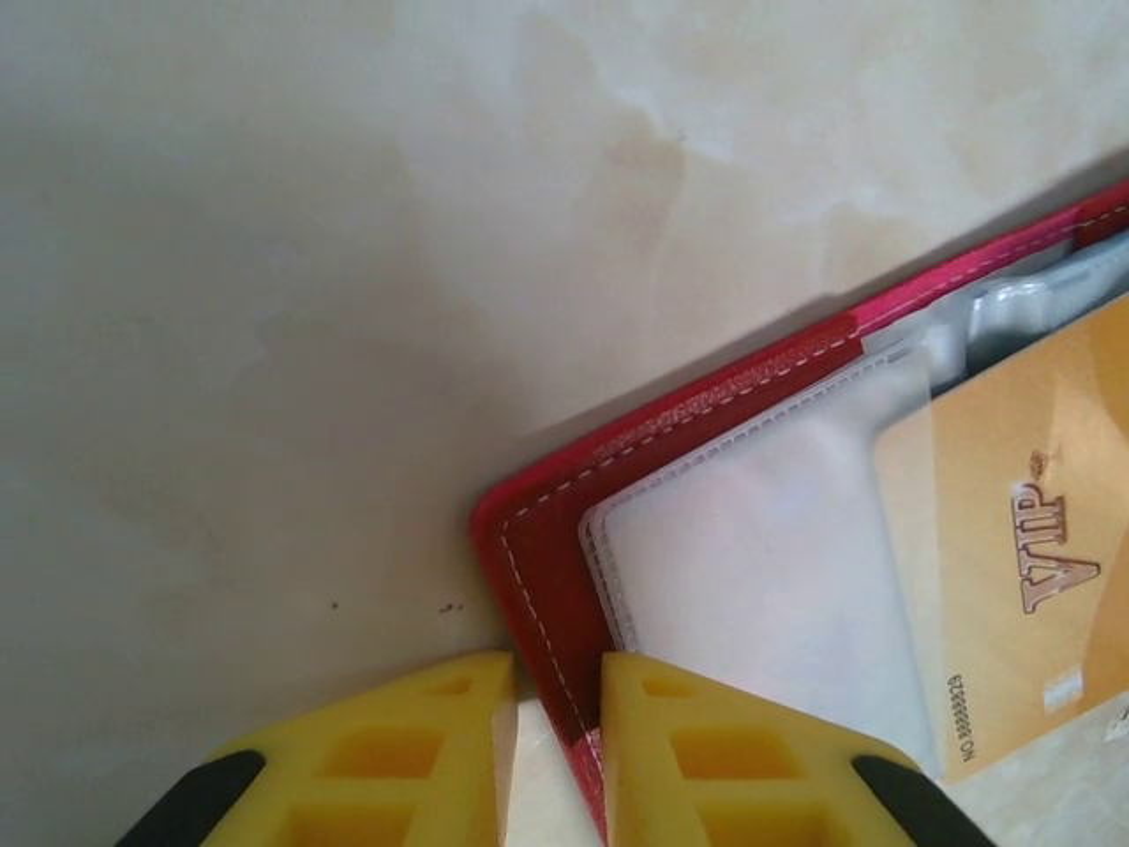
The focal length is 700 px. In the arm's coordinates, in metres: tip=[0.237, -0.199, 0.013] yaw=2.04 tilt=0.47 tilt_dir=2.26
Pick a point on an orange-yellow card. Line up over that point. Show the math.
Orange-yellow card: pixel (1013, 551)
Spot straight below the gripper: (558, 682)
Offset right in the image ≈ 0.080 m
Offset up in the image ≈ 0.005 m
Image right, in the arm's axes = (cos(yaw), sin(yaw)) = (cos(2.04), sin(2.04)) = (-0.452, 0.892)
Image up, in the arm's axes = (-sin(yaw), cos(yaw)) = (-0.892, -0.452)
Move = offset right × image right + offset up × image up = 0.080 × (-0.452, 0.892) + 0.005 × (-0.892, -0.452) = (-0.041, 0.069) m
Target = tip + move = (0.237, -0.199) + (-0.041, 0.069) = (0.196, -0.130) m
Distance to move = √((-0.041)² + 0.069²) = 0.080 m
Lined up before the move (within 0.02 m)? 0.080 ≥ 0.02, so no
